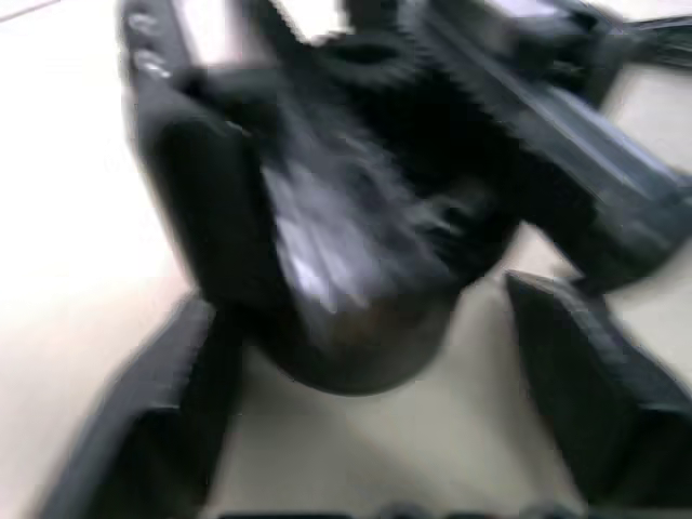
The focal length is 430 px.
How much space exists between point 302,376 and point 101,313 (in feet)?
0.158

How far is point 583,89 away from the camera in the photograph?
6.2cm

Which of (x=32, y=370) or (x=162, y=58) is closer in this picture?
(x=162, y=58)

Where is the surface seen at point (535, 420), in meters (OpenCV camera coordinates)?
(0.039, 0.033, 0.086)

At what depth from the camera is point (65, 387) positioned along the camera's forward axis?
84mm

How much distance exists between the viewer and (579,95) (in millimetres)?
62

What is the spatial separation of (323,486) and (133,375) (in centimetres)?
3.9

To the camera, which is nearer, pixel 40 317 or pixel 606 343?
pixel 606 343

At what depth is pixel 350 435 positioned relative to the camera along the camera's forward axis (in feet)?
0.276

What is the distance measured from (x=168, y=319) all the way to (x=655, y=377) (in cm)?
7.7

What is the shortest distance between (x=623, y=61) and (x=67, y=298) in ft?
0.385

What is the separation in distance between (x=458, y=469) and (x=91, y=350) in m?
0.078

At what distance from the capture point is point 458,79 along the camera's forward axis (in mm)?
60

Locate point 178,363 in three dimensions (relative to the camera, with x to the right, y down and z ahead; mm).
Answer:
(-25, 16, 65)

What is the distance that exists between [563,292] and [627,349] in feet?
0.050

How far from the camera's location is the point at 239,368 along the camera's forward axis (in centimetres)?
8.7

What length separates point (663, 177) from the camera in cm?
5.3

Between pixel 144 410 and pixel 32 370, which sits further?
pixel 32 370

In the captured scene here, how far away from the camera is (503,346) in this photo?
96 millimetres

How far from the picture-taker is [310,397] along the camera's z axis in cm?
8.8

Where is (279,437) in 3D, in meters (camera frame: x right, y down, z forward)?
(-0.013, 0.035, 0.083)
